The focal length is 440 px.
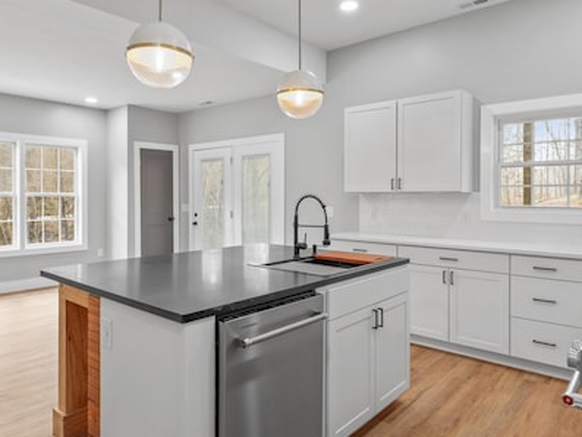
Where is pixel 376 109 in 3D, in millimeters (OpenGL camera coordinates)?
(833, 1080, -4385)

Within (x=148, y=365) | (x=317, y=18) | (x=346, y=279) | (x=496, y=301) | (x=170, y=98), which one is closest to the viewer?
(x=148, y=365)

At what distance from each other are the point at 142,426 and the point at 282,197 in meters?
4.28

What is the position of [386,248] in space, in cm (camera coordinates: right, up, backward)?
(86, -27, -407)

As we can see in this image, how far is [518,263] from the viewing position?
134 inches

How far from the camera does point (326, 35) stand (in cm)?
476

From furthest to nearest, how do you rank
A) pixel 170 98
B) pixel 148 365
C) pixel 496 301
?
pixel 170 98, pixel 496 301, pixel 148 365

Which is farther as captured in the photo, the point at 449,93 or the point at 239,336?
the point at 449,93

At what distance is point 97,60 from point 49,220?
2.99 m

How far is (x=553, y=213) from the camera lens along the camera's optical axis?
382cm

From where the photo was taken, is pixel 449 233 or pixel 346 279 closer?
pixel 346 279

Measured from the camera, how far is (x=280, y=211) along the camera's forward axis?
5834 mm

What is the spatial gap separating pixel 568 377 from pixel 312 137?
3497 millimetres

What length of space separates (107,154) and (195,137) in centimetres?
141

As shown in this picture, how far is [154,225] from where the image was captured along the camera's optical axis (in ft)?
22.8

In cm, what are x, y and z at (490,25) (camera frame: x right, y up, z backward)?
(181, 176, -408)

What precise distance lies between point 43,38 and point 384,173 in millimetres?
3325

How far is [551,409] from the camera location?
282cm

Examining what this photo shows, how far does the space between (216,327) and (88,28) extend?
9.90 ft

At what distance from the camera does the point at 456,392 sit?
10.1ft

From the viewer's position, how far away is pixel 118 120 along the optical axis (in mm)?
6625

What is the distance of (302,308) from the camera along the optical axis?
1.95 metres

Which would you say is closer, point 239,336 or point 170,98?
point 239,336
